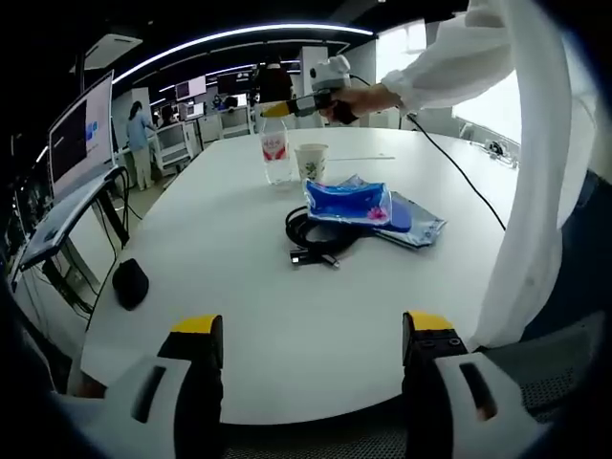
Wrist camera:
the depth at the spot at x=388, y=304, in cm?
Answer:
~20.3 cm
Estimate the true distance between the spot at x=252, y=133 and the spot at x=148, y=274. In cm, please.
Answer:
~267.6 cm
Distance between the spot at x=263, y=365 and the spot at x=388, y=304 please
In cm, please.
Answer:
~14.7 cm
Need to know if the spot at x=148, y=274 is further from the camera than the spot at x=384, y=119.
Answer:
No
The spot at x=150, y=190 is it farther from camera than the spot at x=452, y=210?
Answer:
Yes
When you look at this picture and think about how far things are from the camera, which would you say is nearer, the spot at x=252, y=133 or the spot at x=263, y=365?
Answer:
The spot at x=263, y=365
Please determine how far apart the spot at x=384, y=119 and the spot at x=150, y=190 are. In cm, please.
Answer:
~421.7 cm
